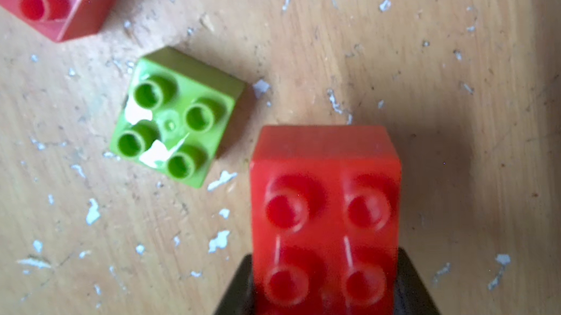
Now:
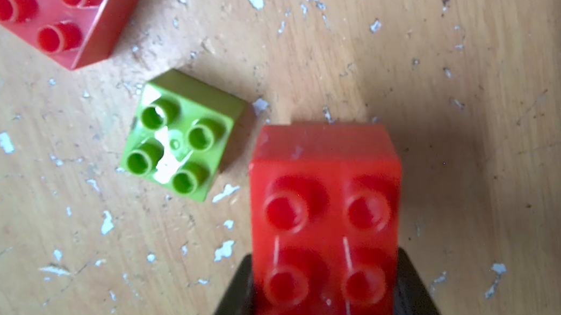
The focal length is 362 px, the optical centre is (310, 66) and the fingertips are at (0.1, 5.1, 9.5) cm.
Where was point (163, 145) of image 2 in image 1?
[158, 126]
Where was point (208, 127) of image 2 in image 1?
[207, 107]
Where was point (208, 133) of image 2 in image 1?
[207, 113]
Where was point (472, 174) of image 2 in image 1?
[479, 162]
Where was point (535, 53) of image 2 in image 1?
[548, 37]
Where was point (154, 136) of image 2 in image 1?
[147, 116]
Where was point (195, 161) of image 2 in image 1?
[192, 144]
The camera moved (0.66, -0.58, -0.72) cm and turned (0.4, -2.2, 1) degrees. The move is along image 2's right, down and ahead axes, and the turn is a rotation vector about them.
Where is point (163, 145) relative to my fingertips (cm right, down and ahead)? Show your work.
Match in image 1: (158, 126)
Lens distortion: small, but non-square pixels can throw off triangulation
Depth by eye ≈ 12.2 cm
Right of the camera ≈ -5.0 cm
Down from the camera ≈ 2.5 cm
From the fingertips = (right, down, depth) − fingertips = (-5.0, 2.5, 12.2) − (0.1, 5.1, 9.5) = (-5.1, -2.6, 2.7) cm
Between the fingers? no
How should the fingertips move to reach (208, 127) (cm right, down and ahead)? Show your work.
Match in image 1: (207, 107)
Lens distortion: small
Without the rotation = (207, 107) rotated by (-0.4, 2.2, -1) degrees = (223, 111)
Parallax in y = 111 − 127 = -16 px
Pixels from centre = 111 − 66 = 45 px
Depth = (focal length × move down − pixels from centre × move ahead) / parallax = (362 × (-0.58) − 45 × (-0.72)) / (-16) = (-209.96 − (-32.4)) / (-16) = -177.56 / (-16) = 11.1 cm
Right of the camera = (x − centre x) × depth / focal length = (208 − 310) × 11.1 / 362 = -3.1 cm
Down from the camera = (y − centre y) × depth / focal length = (127 − 66) × 11.1 / 362 = 1.9 cm
From the fingertips = (right, down, depth) − fingertips = (-3.1, 1.9, 11.1) − (0.1, 5.1, 9.5) = (-3.2, -3.2, 1.6) cm
Between the fingers? no
